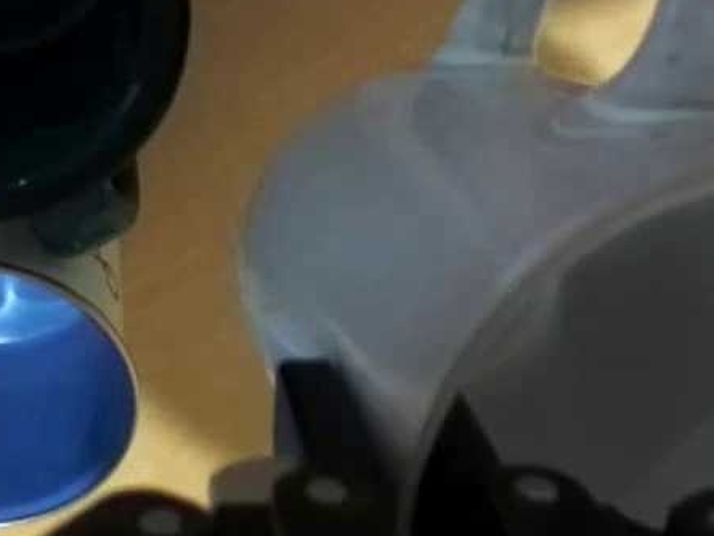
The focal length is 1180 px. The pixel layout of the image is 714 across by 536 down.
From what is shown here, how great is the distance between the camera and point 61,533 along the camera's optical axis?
0.372 feet

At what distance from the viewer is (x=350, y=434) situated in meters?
0.145

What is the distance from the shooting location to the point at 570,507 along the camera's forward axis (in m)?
0.129

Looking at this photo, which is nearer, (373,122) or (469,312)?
(469,312)

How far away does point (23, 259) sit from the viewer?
288 mm

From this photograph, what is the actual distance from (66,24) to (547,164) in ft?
0.672

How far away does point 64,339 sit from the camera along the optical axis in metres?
0.388

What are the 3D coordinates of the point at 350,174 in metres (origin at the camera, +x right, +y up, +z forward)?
(-0.001, 0.014, 0.184)

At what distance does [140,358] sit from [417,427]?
0.976 ft

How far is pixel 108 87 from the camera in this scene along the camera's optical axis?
0.892 feet

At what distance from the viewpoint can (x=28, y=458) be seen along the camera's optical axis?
356 millimetres

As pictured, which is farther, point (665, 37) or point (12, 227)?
point (12, 227)

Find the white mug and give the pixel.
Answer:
(634, 259)

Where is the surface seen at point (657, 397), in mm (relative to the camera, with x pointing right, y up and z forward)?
(53, -24, 227)

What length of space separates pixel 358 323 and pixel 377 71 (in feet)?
0.768

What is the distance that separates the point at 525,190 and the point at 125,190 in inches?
6.72

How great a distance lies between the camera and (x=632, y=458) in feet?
0.747

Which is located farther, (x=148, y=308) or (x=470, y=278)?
(x=148, y=308)
